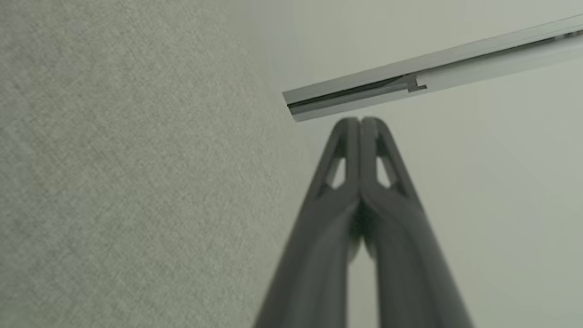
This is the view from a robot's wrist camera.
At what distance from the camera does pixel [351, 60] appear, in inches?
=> Approximately 31.4 inches
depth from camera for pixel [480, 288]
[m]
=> Approximately 1.097 metres
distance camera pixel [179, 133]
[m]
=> Approximately 0.272 metres
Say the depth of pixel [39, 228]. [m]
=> Approximately 0.182 metres
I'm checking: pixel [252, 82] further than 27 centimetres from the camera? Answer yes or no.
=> Yes
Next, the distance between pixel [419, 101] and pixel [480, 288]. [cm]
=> Approximately 58.8 centimetres
